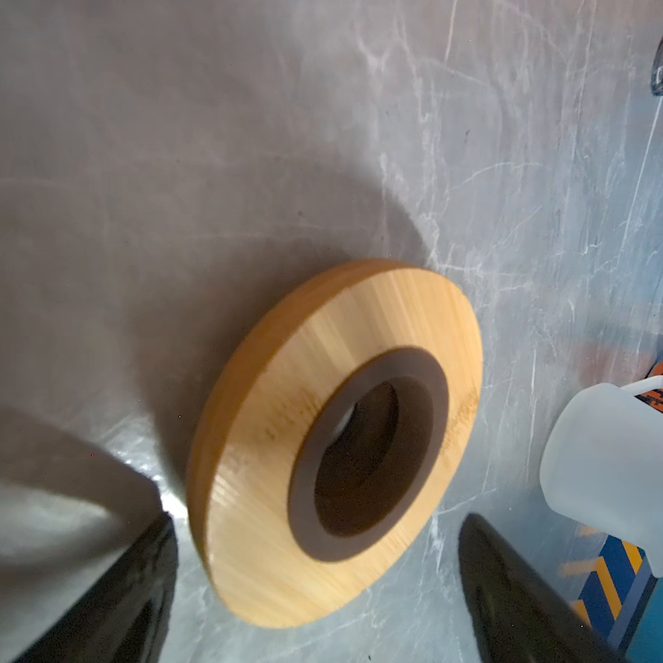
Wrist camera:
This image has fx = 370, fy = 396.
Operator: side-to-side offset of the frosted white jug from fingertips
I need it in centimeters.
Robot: 20.4 to the right
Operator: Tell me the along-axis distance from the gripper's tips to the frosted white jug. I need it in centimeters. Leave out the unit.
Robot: 11.2
